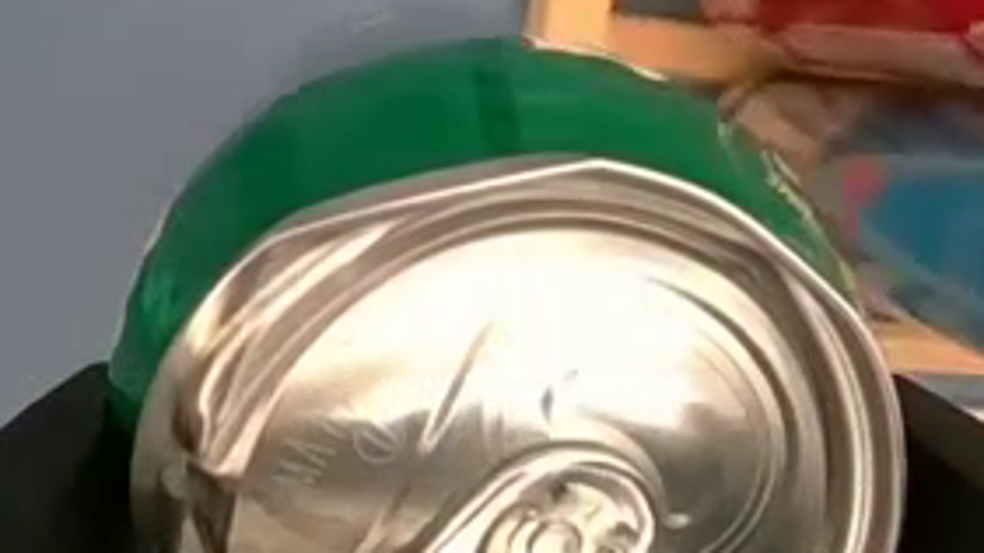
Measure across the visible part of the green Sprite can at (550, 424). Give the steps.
True span: about 5.3 cm
Edges: (130, 487), (888, 374)
Apparent span = sqrt((888 - 130)^2 + (487 - 374)^2) = 766 px
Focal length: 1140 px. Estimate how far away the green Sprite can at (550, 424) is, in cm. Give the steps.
Depth = focal length * true span / apparent span = 1140 * 5.3 / 766 = 7.9 cm
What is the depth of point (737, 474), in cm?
7.9
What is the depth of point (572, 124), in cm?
7.9
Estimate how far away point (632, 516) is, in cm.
7.8
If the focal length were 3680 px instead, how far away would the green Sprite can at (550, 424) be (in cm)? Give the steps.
Depth = focal length * true span / apparent span = 3680 * 5.3 / 766 = 25.5 cm
